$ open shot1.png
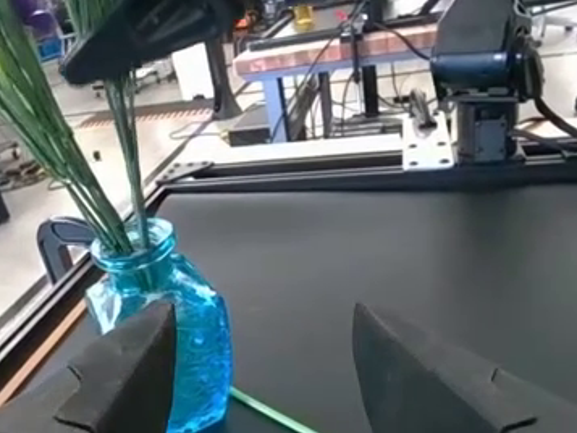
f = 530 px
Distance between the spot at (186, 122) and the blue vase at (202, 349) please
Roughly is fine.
about 3985 millimetres
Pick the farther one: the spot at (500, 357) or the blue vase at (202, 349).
the spot at (500, 357)
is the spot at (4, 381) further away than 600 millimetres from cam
no
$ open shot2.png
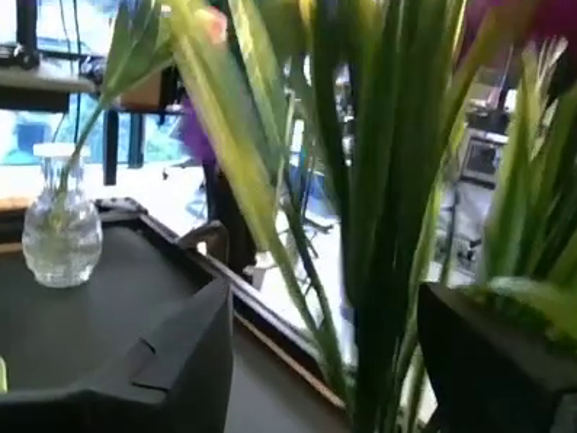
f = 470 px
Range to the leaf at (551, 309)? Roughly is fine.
about 89 millimetres
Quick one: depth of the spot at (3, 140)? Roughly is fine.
about 2912 millimetres
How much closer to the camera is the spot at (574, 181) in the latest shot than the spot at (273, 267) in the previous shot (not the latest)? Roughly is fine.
367 millimetres
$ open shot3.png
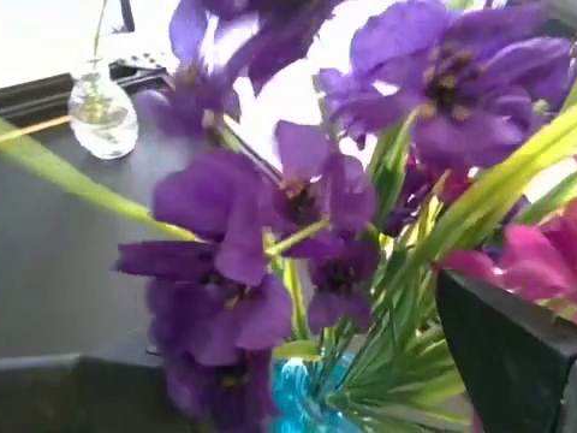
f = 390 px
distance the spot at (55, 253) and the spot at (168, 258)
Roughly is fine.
about 407 millimetres
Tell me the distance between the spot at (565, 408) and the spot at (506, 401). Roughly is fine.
about 16 millimetres
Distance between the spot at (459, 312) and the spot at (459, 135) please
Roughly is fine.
about 50 millimetres
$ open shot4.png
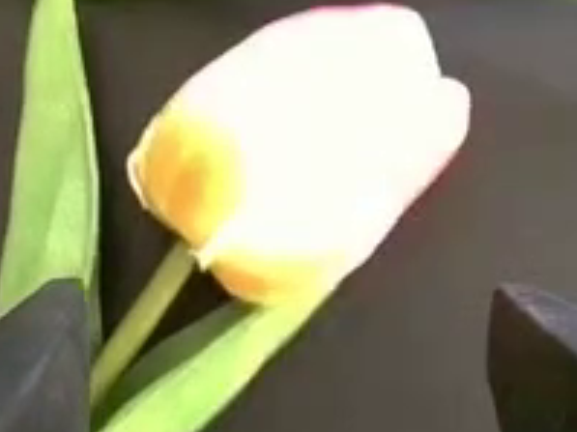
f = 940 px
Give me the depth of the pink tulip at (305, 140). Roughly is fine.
about 126 millimetres
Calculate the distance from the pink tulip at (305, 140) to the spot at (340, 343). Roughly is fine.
about 42 millimetres
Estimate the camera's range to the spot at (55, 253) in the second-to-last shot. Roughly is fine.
about 425 millimetres
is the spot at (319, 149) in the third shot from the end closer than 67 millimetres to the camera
no
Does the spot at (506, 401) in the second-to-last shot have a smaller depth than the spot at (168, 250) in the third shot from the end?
yes
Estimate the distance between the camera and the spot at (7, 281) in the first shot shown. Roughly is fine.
about 2394 millimetres
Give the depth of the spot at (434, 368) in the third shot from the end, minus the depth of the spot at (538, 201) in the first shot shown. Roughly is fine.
-410 millimetres
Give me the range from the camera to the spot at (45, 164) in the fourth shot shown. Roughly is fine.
about 143 millimetres
